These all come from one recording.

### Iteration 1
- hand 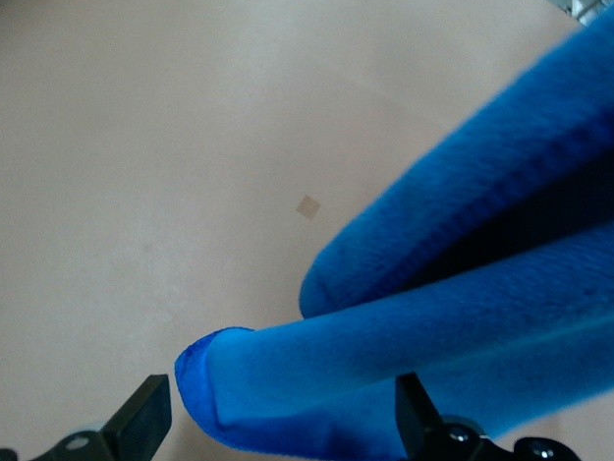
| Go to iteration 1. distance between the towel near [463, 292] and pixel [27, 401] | 368 millimeters. |

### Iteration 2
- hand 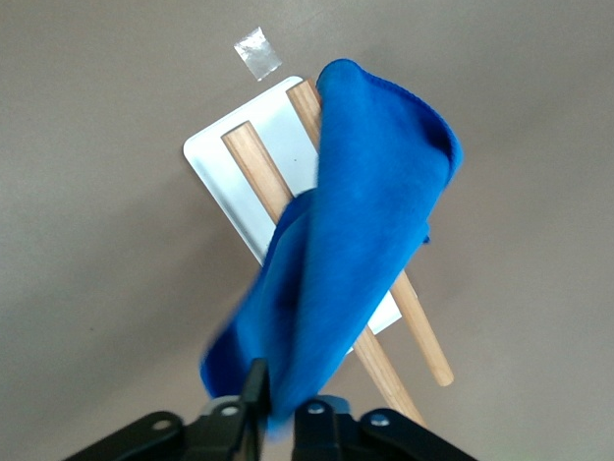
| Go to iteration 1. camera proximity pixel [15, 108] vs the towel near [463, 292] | The towel near [463, 292]. |

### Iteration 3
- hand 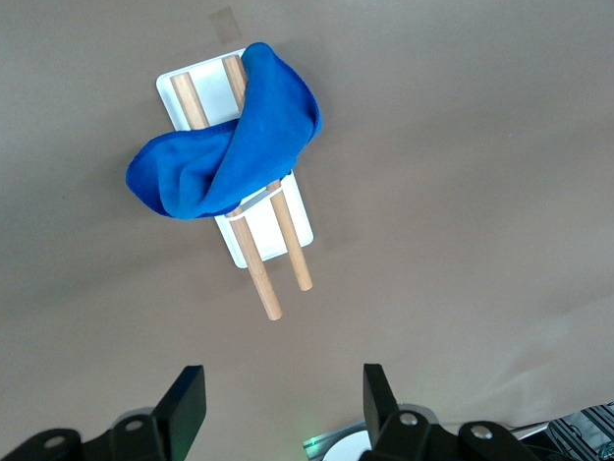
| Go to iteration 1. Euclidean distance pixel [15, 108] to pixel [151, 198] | 176 millimeters. |

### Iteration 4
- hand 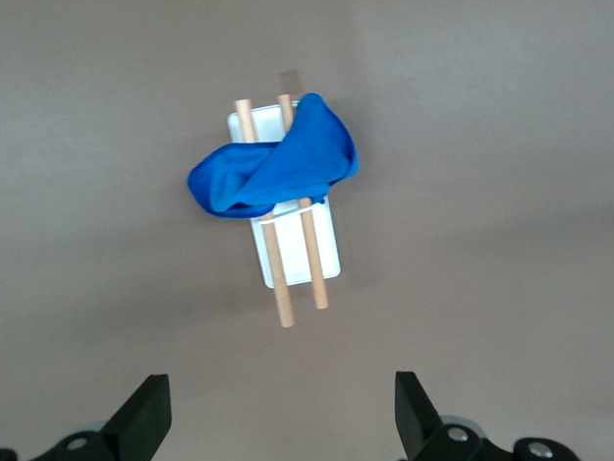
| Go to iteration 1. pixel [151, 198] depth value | 434 millimeters. |
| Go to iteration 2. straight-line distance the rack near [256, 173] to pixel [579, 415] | 581 millimeters. |
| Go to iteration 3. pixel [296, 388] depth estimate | 604 millimeters. |
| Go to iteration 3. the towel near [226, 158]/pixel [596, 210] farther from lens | Pixel [596, 210]. |
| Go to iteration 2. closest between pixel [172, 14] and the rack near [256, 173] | The rack near [256, 173]. |
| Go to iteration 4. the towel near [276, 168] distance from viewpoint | 343 millimeters. |
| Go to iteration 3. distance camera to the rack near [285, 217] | 372 millimeters. |
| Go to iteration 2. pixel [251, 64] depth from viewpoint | 284 millimeters. |
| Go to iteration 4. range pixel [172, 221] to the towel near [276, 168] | 239 millimeters. |
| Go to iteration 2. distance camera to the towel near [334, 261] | 156 millimeters. |
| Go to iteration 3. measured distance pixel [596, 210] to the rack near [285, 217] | 539 millimeters. |
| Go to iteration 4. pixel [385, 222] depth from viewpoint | 530 millimeters. |
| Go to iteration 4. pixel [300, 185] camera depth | 368 millimeters. |
